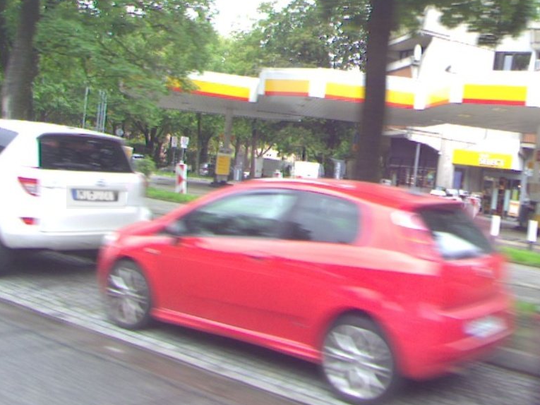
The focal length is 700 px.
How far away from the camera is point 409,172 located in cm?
4684

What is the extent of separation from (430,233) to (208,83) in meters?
28.1

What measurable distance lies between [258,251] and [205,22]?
19636 millimetres

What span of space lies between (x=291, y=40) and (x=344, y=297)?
1839 inches

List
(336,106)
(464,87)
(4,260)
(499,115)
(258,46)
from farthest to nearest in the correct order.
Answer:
(258,46) > (336,106) > (499,115) > (464,87) > (4,260)

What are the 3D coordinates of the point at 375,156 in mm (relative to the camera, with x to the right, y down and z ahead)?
(1291, -533, 8342)

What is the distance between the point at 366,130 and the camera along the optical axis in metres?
8.34

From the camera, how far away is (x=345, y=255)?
4993 millimetres

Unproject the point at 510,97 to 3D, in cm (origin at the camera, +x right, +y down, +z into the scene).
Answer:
(751, -318, 2088)

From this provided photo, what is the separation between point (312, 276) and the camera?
201 inches

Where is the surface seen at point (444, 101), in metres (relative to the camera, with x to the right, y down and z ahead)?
(5.98, -3.34, 23.21)

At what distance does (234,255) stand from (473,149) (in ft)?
118

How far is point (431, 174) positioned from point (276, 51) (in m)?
20.5

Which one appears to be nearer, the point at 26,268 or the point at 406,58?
the point at 26,268

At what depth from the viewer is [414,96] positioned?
86.4 feet

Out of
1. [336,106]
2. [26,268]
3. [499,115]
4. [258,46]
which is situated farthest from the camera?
[258,46]

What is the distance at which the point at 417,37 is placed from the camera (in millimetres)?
10034

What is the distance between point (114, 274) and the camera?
21.8 ft

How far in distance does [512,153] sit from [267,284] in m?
34.7

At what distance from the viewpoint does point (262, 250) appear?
5.48m

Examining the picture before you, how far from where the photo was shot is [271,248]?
17.8 ft

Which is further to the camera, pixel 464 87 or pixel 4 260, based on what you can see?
pixel 464 87

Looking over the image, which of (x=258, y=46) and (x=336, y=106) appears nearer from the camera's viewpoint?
(x=336, y=106)
